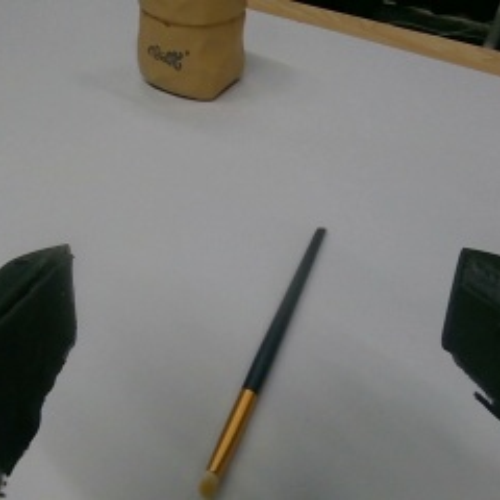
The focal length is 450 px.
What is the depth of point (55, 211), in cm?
27.2
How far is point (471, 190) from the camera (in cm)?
27.5
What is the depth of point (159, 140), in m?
0.318
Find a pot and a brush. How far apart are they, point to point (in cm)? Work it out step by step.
Pot: pixel (190, 48), depth ≈ 32.0 cm
Brush: pixel (265, 361), depth ≈ 19.8 cm
Difference across the image ≈ 19.5 cm
Depth difference = 32.0 - 19.8 = 12.2 cm
Total distance = √(difference across the image² + depth difference²) = √(19.5² + 12.2²) = 23.0 cm
